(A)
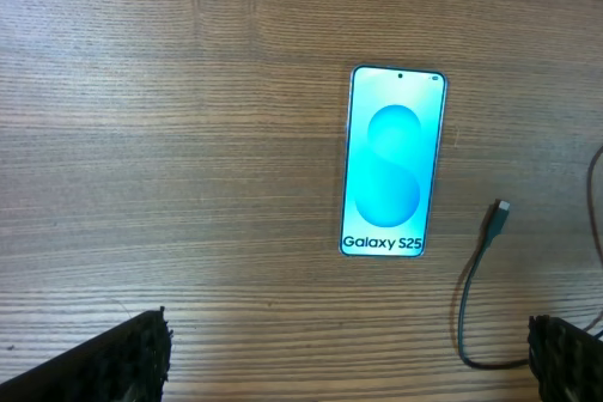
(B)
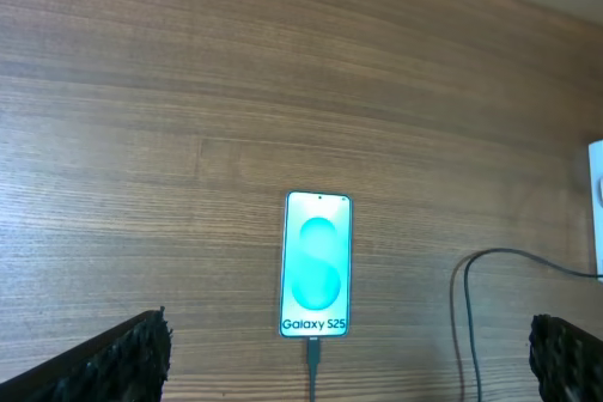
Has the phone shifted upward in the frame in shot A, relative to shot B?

yes

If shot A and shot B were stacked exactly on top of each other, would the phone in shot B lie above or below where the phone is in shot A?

below

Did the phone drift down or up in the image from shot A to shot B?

down

